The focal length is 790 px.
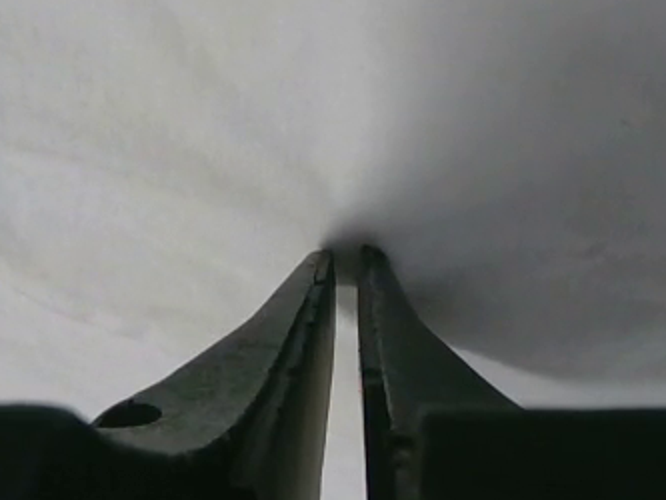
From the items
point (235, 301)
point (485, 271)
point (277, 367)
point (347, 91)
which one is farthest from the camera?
point (235, 301)

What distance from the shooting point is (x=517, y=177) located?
0.395ft

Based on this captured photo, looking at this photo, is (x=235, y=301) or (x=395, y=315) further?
(x=235, y=301)

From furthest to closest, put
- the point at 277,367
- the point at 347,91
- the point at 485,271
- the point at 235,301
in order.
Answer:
the point at 235,301 → the point at 485,271 → the point at 347,91 → the point at 277,367

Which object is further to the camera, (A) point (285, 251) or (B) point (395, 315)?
(A) point (285, 251)

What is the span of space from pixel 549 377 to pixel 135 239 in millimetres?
90

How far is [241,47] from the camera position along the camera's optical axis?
120mm

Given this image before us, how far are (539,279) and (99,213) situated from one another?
9.0 cm

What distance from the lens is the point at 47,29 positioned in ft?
0.427

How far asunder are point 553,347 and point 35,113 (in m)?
0.106

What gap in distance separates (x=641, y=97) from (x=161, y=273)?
4.34 inches

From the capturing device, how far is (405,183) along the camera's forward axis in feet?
0.424

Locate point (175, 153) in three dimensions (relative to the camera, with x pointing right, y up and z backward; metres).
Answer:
(-0.028, 0.018, -0.142)

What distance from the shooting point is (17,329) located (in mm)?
219

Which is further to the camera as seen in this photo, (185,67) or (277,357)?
(185,67)

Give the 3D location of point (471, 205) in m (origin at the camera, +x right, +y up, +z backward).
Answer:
(0.023, 0.007, -0.128)

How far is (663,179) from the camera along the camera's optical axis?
111 millimetres

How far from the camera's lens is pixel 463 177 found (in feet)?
0.407

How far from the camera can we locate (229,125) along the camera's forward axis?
0.133 metres

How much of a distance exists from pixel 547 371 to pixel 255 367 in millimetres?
80

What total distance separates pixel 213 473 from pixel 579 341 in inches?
3.66

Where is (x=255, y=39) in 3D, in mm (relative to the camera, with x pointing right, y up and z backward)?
(-12, 32, -117)

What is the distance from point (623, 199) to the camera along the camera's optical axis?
116mm
